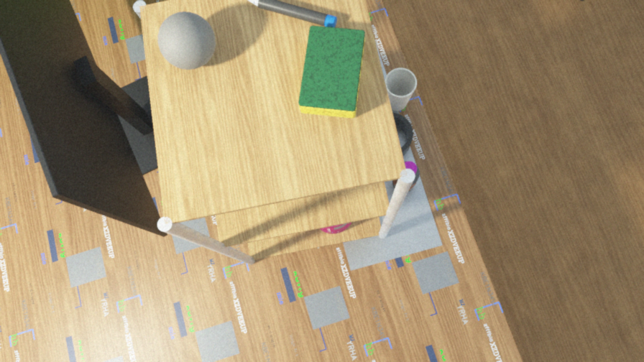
How far into the scene is the cup near [400, 87], counting from the camera? Answer in cm. Round it.
about 113 centimeters
Assess if the sponge near [332, 72] is at a larger distance from the camera than the monitor near [80, 114]. True or false?
false
Measure the monitor near [80, 114] to the sponge near [332, 72], straight line. Answer in cm. Round it.
about 46 centimeters
